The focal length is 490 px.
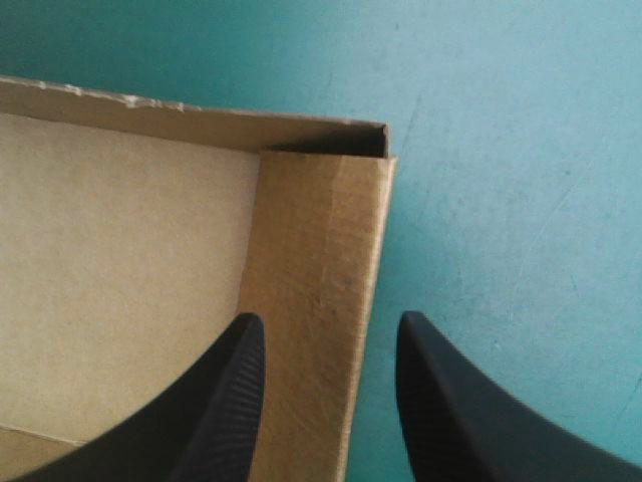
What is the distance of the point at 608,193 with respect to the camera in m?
0.242

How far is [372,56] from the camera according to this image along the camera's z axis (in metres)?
0.253

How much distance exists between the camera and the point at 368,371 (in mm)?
257

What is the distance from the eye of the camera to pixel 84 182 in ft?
0.859

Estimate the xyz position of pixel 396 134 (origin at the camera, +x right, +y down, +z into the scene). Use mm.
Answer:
(39, -43, 253)

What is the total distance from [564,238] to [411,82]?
10.8 cm

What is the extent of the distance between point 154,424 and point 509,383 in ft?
0.715

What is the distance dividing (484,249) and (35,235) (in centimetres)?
23.4

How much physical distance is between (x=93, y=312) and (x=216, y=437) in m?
0.216

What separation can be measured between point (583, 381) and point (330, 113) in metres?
0.182

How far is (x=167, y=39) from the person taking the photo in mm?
266

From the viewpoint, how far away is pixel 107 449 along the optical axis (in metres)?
0.067

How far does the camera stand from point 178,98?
0.871 ft

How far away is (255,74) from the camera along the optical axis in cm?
26.1

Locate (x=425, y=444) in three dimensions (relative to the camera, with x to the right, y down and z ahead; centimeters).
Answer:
(2.0, 4.2, 9.3)

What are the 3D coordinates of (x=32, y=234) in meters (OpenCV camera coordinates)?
(-0.153, 0.009, 0.266)

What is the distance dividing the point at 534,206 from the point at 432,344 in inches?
6.76

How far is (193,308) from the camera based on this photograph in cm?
26.0
